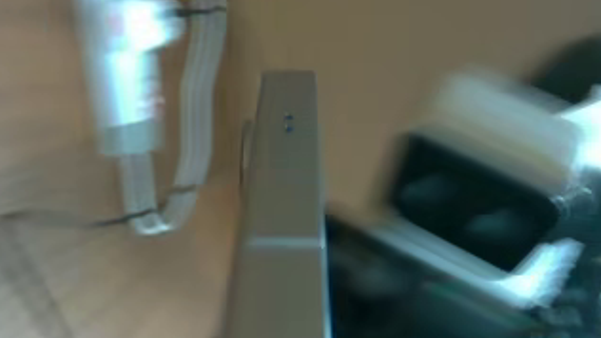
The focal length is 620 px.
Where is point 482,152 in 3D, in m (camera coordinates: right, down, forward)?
(0.041, -0.004, 0.141)

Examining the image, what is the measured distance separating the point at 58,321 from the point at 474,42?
2.197 ft

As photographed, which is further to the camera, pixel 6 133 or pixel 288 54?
pixel 288 54

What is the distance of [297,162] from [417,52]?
84.1 centimetres

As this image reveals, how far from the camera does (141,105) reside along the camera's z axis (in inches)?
24.20

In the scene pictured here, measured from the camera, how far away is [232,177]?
954 mm

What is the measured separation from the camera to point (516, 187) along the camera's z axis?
0.143 metres

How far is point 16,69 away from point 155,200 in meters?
0.257

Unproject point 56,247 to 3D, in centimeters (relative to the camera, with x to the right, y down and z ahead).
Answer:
(-20.4, 6.6, 50.8)

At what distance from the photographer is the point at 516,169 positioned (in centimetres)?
14.0

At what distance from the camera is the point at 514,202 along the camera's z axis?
14.8cm

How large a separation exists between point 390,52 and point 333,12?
10.3cm

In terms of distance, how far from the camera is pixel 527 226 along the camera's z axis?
152mm

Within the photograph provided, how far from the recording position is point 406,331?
0.172 m

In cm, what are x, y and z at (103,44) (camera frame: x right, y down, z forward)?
(-18.2, -11.5, 57.2)

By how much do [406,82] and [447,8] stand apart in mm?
119

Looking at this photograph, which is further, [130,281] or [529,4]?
[529,4]

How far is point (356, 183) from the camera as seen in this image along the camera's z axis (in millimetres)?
980

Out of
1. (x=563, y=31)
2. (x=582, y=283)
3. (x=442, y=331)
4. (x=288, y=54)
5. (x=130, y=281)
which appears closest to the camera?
(x=442, y=331)

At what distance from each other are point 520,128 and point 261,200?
0.072 meters

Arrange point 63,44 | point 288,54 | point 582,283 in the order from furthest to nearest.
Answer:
1. point 288,54
2. point 63,44
3. point 582,283

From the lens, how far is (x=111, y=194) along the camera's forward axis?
1.960ft
